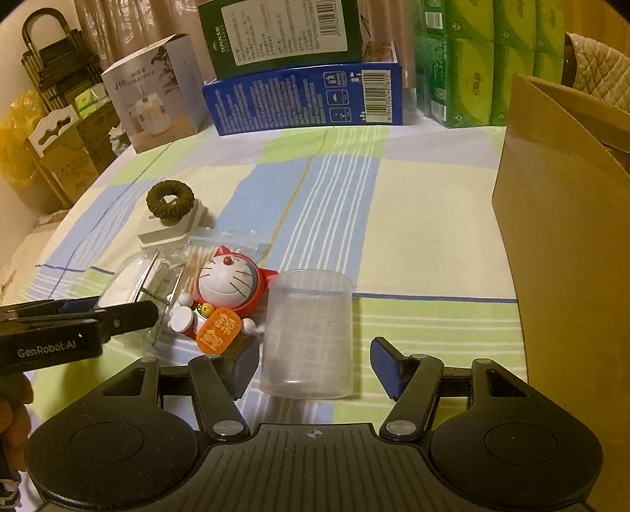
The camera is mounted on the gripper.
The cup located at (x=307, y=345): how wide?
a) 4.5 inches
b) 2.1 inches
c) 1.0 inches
b) 2.1 inches
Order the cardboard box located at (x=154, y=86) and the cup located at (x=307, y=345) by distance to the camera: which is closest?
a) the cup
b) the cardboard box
a) the cup
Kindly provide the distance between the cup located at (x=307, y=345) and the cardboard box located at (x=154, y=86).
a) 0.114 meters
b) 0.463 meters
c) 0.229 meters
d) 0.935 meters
b) 0.463 meters
